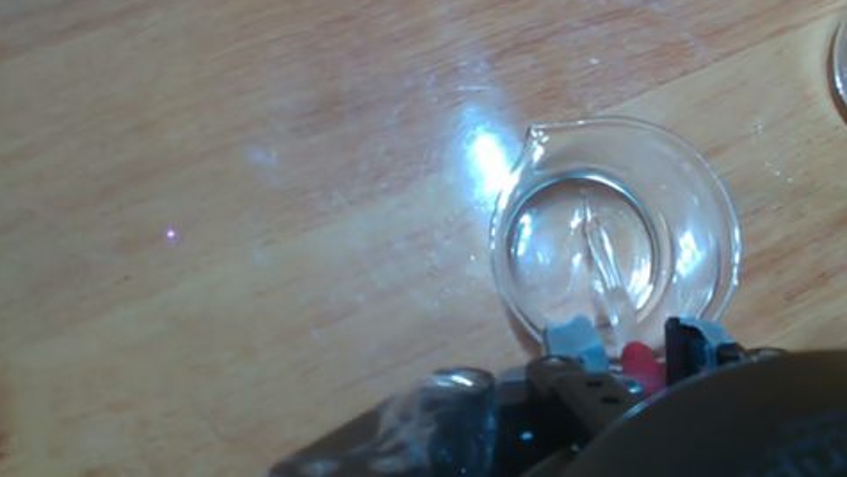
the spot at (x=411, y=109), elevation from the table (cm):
0.0
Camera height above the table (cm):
31.7
